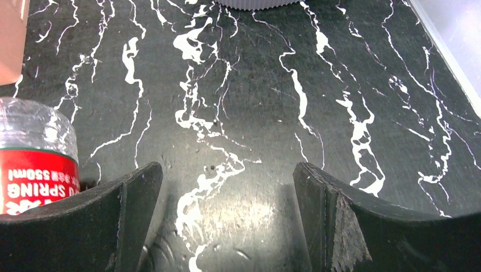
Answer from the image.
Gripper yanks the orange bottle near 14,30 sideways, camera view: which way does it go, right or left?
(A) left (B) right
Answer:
(B) right
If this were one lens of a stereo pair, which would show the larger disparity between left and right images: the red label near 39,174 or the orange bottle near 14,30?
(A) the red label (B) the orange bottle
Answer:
(A) the red label
